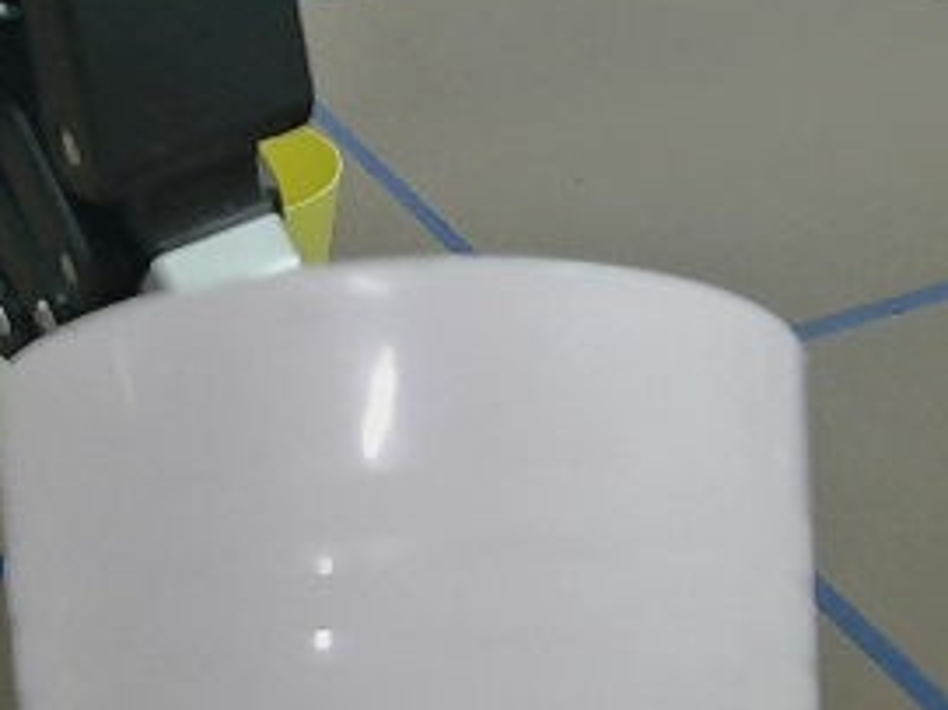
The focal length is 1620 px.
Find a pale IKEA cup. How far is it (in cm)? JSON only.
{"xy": [414, 585], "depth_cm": 13.5}
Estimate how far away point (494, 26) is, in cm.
91.0
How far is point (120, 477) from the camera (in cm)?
14.4
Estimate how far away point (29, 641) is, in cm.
15.5
